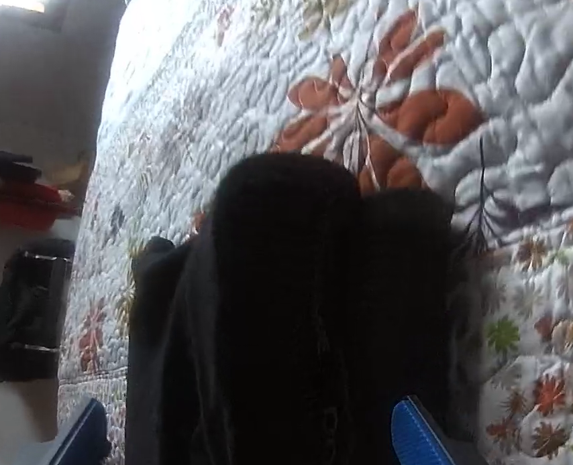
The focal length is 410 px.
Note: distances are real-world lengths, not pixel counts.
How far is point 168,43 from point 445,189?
0.691 m

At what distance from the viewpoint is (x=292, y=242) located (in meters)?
0.139

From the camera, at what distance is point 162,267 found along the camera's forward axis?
0.320 metres

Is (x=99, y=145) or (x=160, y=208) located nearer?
(x=160, y=208)

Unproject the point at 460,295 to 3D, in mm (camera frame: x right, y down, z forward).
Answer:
(58, 19, 126)

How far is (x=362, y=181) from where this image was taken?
177mm

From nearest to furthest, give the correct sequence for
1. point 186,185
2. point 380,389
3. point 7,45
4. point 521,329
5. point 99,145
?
1. point 521,329
2. point 380,389
3. point 186,185
4. point 99,145
5. point 7,45

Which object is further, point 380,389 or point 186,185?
point 186,185

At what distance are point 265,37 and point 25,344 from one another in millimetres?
2130

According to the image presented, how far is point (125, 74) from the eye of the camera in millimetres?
1061

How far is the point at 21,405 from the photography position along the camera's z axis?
6.296 ft

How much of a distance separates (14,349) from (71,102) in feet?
5.733

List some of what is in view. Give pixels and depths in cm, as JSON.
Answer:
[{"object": "pants", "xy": [289, 342], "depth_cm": 13.4}]

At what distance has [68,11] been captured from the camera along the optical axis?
6.343 feet

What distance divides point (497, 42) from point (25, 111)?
3.155 m

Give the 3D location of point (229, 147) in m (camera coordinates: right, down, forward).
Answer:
(-0.043, -0.066, 0.306)

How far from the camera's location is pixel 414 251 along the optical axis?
13.1 centimetres

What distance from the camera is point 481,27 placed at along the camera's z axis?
131mm
